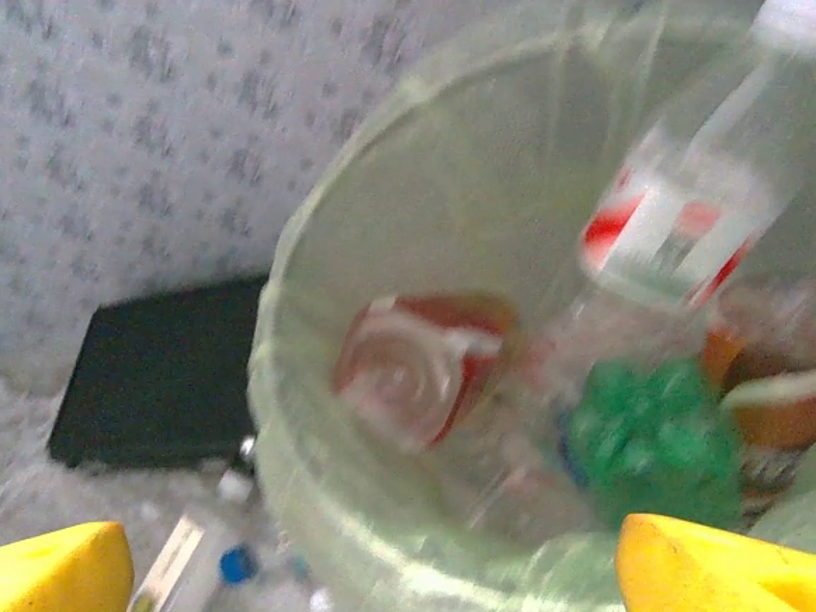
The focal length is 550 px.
Query: If you rotated the image a full 360 degrees, which side of the orange-brown bottle near (416, 365) would the green bottle near (655, 435) be on, right or left?
Result: right
Query: If the orange-brown bottle near (416, 365) were moved halfway toward the green bottle near (655, 435), would it then be left of the green bottle near (655, 435) in the camera's view?
Result: yes
Query: In the camera's view, which way, right or left, should the red-and-white label near (683, 211) be pushed to move it away from the gripper?
Result: right
Query: If the left and right halves of the photo were swapped, would the red-and-white label near (683, 211) end up in the left half?
Result: yes
